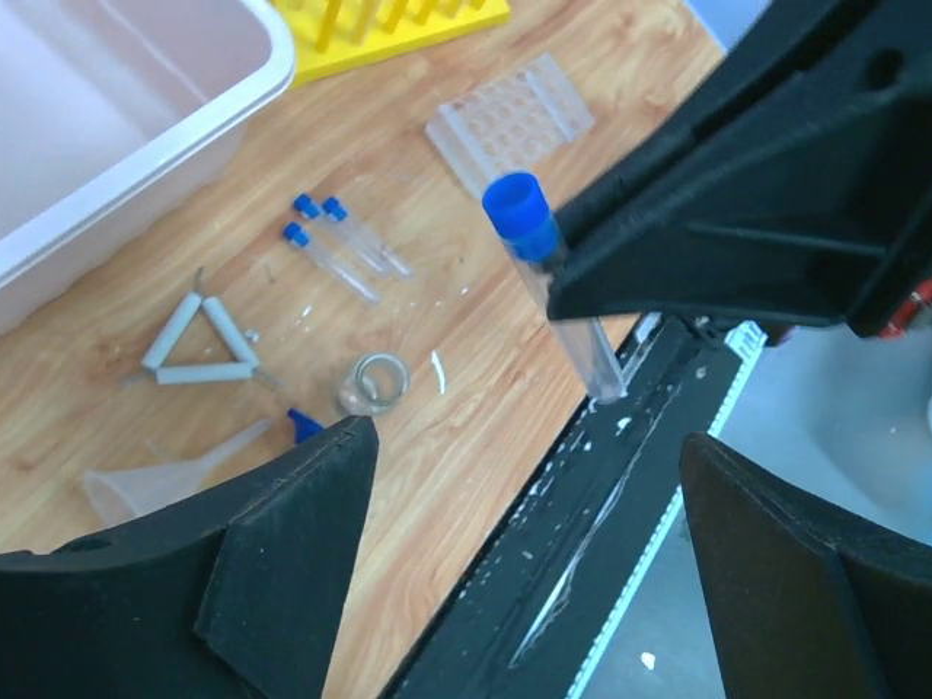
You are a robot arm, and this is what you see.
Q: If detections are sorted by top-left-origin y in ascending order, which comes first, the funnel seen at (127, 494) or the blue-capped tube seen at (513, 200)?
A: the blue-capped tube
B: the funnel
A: A
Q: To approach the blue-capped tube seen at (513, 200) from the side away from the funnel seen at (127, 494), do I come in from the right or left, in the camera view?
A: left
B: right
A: B
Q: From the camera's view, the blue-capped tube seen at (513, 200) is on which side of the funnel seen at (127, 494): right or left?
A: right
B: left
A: A
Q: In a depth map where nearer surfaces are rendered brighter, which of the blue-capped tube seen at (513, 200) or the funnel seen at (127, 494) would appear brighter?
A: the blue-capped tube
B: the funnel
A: A
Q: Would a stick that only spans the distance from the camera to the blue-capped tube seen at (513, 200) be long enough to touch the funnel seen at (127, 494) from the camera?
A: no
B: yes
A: A
